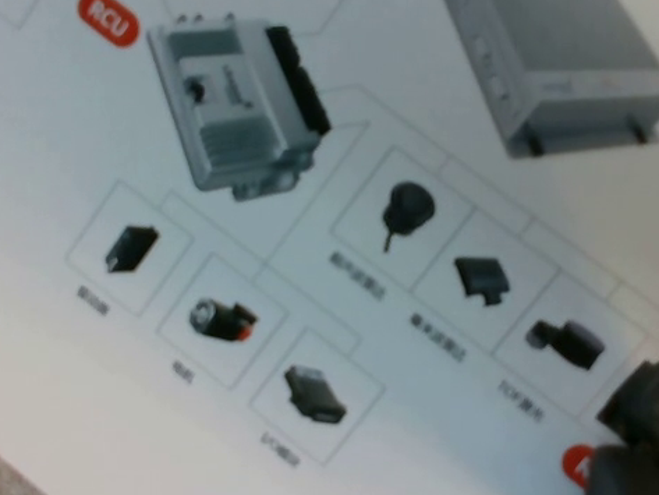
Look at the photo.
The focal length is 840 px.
Say whether the point at (298, 488) is located less than 5.5 centimeters from the camera that shot this. Answer yes or no. Answer: no
What depth would a depth sensor at the camera report for the point at (35, 487)? Use cm. No need to be exact. Answer: 14 centimeters
Please tell me the depth of the point at (601, 186) as seen from the camera. Use cm. No need to be exact. Answer: 12 centimeters
Estimate the distance between the camera and the point at (517, 317). Use cm. No need to be exact. Answer: 13 centimeters
Estimate, in the real 3D scene, the distance from the point at (35, 487) to the point at (601, 186). Use cm. No need to be exact. Answer: 10 centimeters
What's the depth of the point at (250, 140) in this frame? Use cm. No need to be exact. Answer: 13 centimeters
Checking: how far is the point at (505, 414) from my camera right now? Use cm. No need to be exact. Answer: 13 centimeters
What is the depth value of the point at (436, 181)? Use cm. No need to be exact. Answer: 13 centimeters
